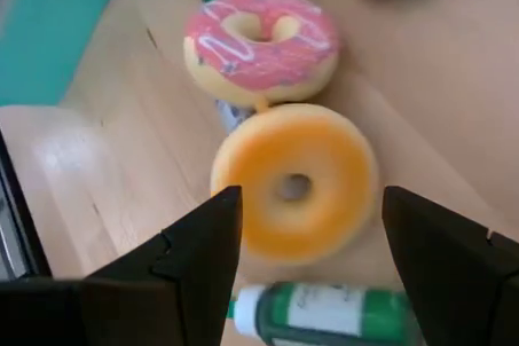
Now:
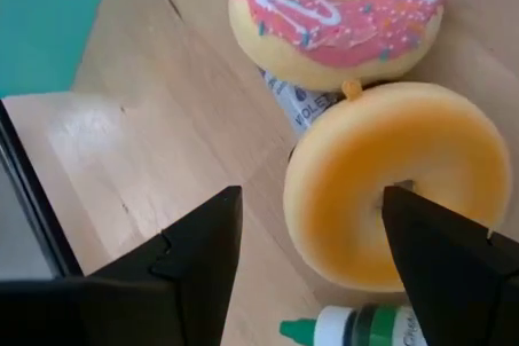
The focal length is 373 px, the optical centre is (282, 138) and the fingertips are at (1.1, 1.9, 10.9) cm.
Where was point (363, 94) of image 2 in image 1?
[270, 109]
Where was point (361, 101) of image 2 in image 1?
[267, 113]
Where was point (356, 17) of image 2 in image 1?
[266, 56]
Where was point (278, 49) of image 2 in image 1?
[211, 75]
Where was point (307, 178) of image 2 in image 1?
[224, 169]
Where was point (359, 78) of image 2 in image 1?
[266, 98]
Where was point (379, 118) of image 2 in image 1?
[278, 126]
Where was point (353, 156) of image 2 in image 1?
[257, 153]
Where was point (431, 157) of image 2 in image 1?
[315, 158]
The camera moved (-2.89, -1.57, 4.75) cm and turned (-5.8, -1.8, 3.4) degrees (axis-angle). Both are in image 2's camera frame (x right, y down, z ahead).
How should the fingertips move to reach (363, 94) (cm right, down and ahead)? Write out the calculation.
Match in image 1: (270, 109)
Lens distortion: small
Without the rotation = (270, 109) rotated by (5.8, 1.8, -3.4) degrees = (279, 71)
Parallax in x = 279 − 363 = -84 px
Pixels from centre = 279 − 282 = -3 px
Depth = (focal length × move right − pixels from centre × move ahead) / parallax = (373 × (-2.89) − (-3) × 4.75) / (-84) = (-1077.97 − (-14.25)) / (-84) = -1063.72 / (-84) = 12.7 cm
Right of the camera = (x − centre x) × depth / focal length = (363 − 282) × 12.7 / 373 = 2.8 cm
Down from the camera = (y − centre y) × depth / focal length = (94 − 138) × 12.7 / 373 = -1.5 cm
Offset = (right, down, depth) − fingertips = (2.8, -1.5, 12.7) − (1.1, 1.9, 10.9) = (1.7, -3.4, 1.8) cm
Between the fingers? no
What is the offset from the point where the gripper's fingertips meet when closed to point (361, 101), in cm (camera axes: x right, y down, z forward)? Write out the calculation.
Match in image 1: (267, 113)
Lens distortion: small
Without the rotation = (267, 113) rotated by (5.8, 1.8, -3.4) degrees = (276, 75)
Parallax in x = 276 − 361 = -85 px
Pixels from centre = 276 − 282 = -6 px
Depth = (focal length × move right − pixels from centre × move ahead) / parallax = (373 × (-2.89) − (-6) × 4.75) / (-85) = (-1077.97 − (-28.5)) / (-85) = -1049.47 / (-85) = 12.3 cm
Right of the camera = (x − centre x) × depth / focal length = (361 − 282) × 12.3 / 373 = 2.6 cm
Down from the camera = (y − centre y) × depth / focal length = (101 − 138) × 12.3 / 373 = -1.2 cm
Offset = (right, down, depth) − fingertips = (2.6, -1.2, 12.3) − (1.1, 1.9, 10.9) = (1.5, -3.1, 1.4) cm
Between the fingers? no
